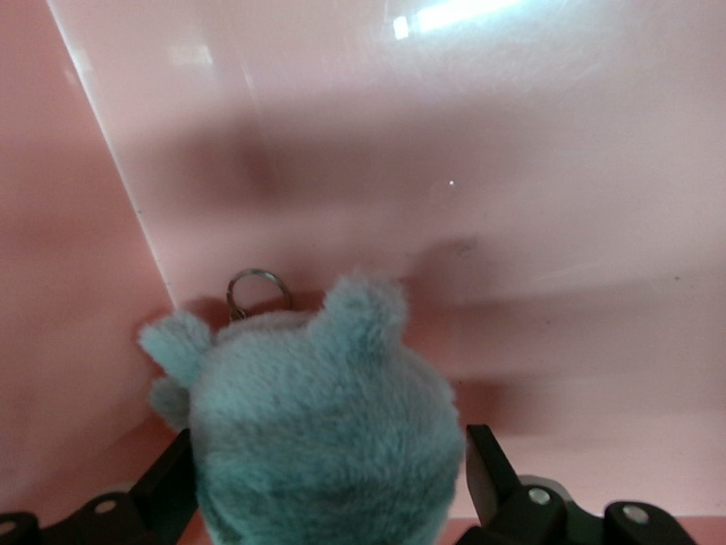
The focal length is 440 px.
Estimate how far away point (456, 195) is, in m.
0.14
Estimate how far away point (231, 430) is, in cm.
11.4
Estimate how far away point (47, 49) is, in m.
0.13
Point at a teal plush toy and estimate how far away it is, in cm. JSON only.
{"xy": [323, 437], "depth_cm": 11.1}
